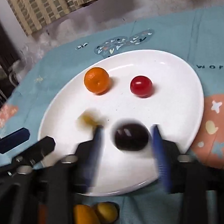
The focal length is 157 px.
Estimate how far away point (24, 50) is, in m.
1.30
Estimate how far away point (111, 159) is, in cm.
18.2
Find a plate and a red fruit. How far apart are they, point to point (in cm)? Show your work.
Plate: at (178, 86), depth ~ 21.5 cm
Red fruit: at (141, 86), depth ~ 22.4 cm
Difference in the image plane ~ 5.3 cm
Depth difference = 22.4 - 21.5 = 0.9 cm
Straight-line distance = sqrt(difference in the image plane**2 + depth difference**2) = sqrt(5.3**2 + 0.9**2) = 5.4 cm
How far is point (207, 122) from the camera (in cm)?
16.8
